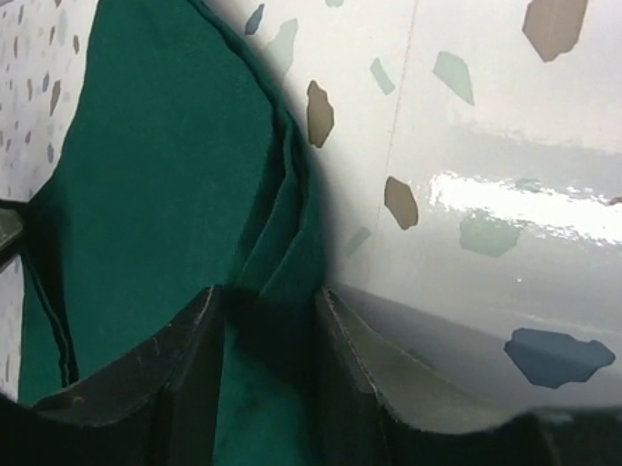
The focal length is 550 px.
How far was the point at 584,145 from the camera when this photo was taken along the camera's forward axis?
10.4 centimetres

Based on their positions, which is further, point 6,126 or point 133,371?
point 6,126

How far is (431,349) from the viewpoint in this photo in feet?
0.420

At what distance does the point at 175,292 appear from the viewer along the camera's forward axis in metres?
0.203

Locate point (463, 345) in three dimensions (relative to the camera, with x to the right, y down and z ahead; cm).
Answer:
(3.3, 2.4, 12.2)

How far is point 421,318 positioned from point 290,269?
0.121 ft

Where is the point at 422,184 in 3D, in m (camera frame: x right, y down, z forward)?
(0.026, -0.011, 0.131)

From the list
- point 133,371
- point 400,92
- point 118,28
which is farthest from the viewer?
point 118,28

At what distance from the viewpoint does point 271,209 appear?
15.6 cm

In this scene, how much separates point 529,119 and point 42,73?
348 mm

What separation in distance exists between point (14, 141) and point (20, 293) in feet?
0.396

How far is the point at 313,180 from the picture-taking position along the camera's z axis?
0.154 m

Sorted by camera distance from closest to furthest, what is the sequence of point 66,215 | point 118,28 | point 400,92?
point 400,92 → point 118,28 → point 66,215

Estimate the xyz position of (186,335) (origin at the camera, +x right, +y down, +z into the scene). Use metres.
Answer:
(-0.024, 0.020, 0.104)

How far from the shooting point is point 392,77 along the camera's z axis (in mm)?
138

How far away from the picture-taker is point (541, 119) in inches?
4.33

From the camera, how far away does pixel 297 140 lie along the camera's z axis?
15.9cm

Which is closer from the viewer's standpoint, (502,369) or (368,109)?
(502,369)

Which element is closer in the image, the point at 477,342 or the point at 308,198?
the point at 477,342

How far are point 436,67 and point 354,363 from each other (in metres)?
0.073

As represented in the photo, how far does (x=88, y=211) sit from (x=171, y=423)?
223 millimetres

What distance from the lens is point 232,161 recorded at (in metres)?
0.173

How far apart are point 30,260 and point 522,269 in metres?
0.304
